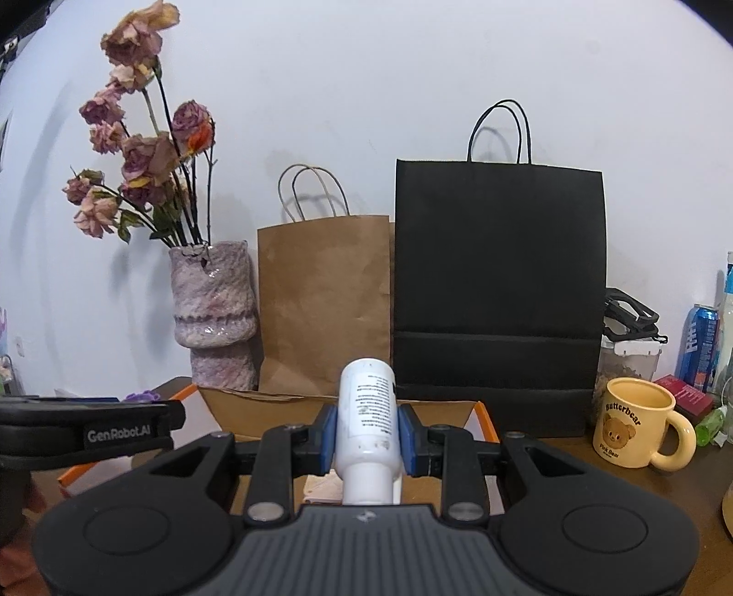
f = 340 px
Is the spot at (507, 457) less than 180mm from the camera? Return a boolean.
true
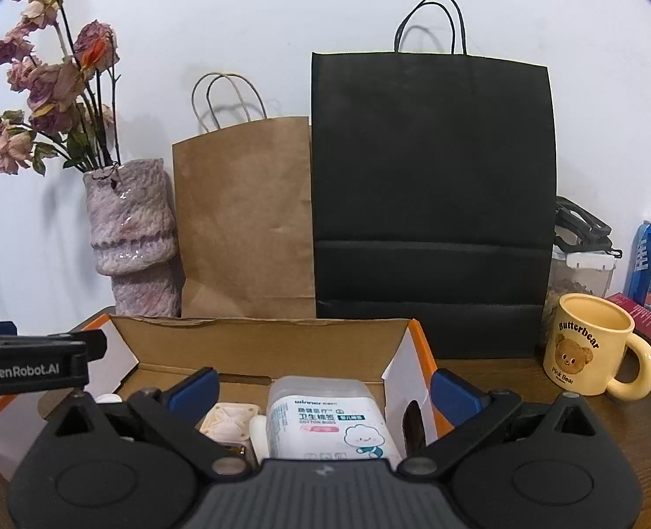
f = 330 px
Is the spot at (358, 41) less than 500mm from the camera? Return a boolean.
true
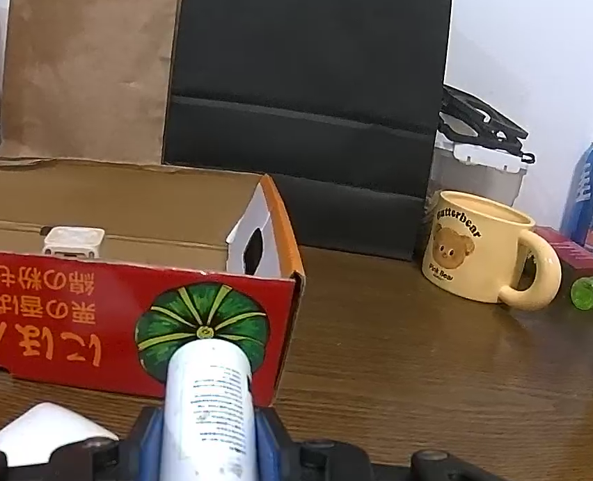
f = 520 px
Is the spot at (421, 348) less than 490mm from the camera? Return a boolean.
true
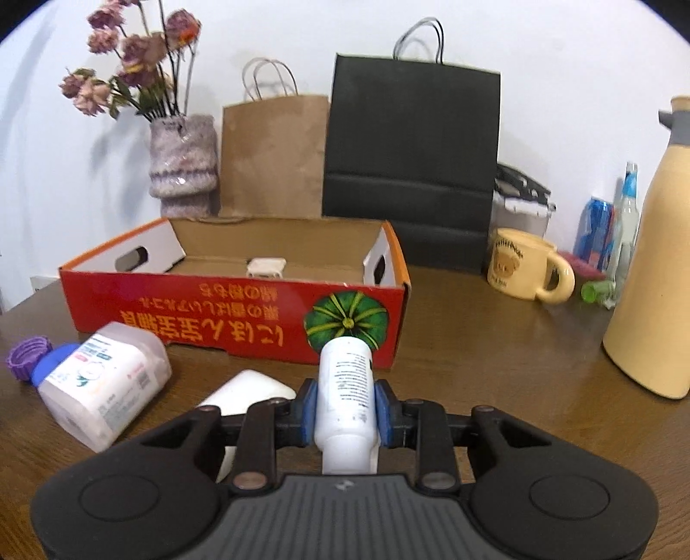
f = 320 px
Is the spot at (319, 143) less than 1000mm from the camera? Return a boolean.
true
